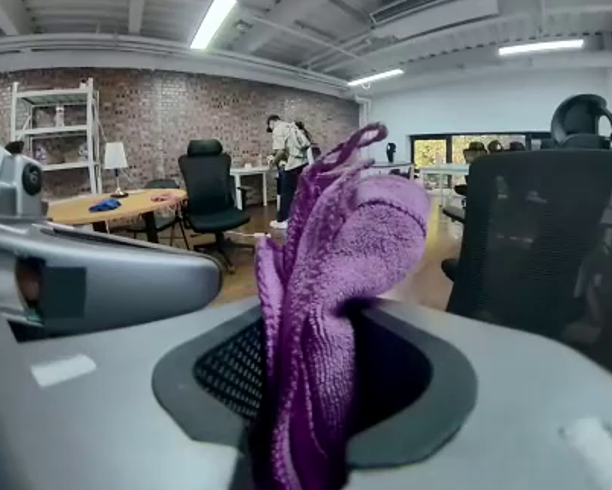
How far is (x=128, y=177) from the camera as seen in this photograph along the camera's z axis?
273.6 cm

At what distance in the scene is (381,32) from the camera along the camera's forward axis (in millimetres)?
2072

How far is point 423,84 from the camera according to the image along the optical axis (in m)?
3.579

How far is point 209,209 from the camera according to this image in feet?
7.035

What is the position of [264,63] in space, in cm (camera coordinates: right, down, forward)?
(-72.7, -288.5, 292.4)

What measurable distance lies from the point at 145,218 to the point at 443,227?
124.19 inches

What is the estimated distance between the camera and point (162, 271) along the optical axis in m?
0.089

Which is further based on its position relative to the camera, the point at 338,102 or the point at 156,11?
the point at 338,102

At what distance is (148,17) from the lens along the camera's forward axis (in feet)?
5.487

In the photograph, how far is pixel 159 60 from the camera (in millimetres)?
2299

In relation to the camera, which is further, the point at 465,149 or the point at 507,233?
the point at 465,149

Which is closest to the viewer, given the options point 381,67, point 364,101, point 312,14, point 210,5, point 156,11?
point 210,5

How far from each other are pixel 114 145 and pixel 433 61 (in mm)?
5160

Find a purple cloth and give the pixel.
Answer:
(331,285)

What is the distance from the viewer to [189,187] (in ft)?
6.413

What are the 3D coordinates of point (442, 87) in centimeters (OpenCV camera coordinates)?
(280.5, -303.1, 345.4)

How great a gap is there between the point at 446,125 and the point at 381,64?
192.6 cm

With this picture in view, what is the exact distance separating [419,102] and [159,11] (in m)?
5.009
